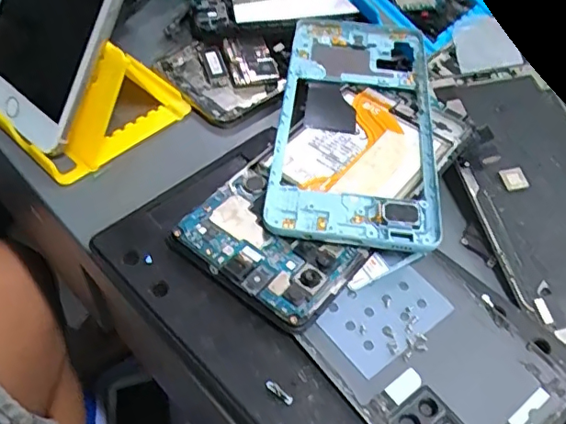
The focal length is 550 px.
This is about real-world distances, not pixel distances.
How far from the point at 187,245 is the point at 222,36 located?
161 mm

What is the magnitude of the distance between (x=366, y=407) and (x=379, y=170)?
10.6cm

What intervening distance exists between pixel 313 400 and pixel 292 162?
10.4 cm

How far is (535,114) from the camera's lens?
0.966 ft

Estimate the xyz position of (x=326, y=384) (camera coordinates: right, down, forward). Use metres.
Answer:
(0.016, 0.062, 0.199)

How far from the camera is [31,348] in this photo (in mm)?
486

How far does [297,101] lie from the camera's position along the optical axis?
0.909 ft

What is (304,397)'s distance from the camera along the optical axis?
0.196 meters

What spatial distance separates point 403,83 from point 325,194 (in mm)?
91

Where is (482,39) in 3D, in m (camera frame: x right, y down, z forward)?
(0.121, -0.104, 0.333)

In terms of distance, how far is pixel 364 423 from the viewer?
190mm

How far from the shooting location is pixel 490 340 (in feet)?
0.694

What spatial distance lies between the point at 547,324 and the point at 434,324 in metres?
0.055

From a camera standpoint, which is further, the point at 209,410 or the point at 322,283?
the point at 209,410

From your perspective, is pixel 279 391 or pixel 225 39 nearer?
pixel 279 391

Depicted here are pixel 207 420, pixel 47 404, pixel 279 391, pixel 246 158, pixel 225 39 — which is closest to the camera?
pixel 279 391

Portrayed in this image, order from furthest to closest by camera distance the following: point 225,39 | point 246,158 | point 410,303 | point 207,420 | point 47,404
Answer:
point 207,420 → point 47,404 → point 225,39 → point 246,158 → point 410,303

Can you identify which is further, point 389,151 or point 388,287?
point 389,151

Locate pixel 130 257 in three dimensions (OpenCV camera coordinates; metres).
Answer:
(-0.063, 0.019, 0.228)

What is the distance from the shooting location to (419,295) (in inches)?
8.76

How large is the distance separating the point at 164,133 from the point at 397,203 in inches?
5.27

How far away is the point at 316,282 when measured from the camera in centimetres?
21.4

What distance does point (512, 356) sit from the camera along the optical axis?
8.20 inches
